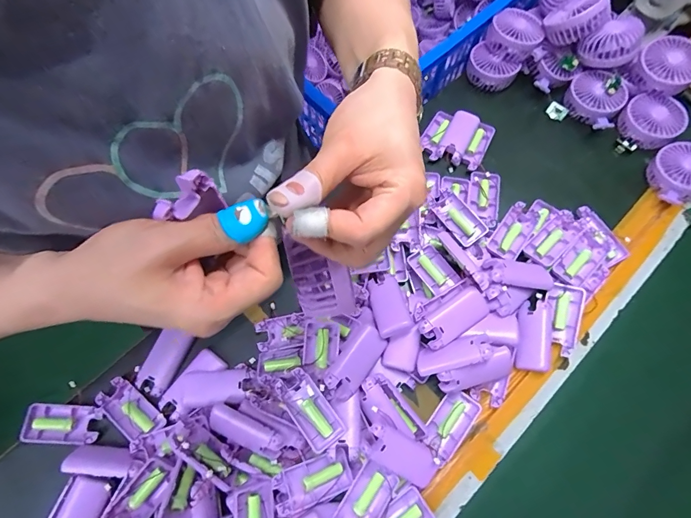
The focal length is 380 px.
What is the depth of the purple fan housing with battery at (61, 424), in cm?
49.4
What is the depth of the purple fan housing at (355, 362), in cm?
48.4
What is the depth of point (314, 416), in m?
0.460
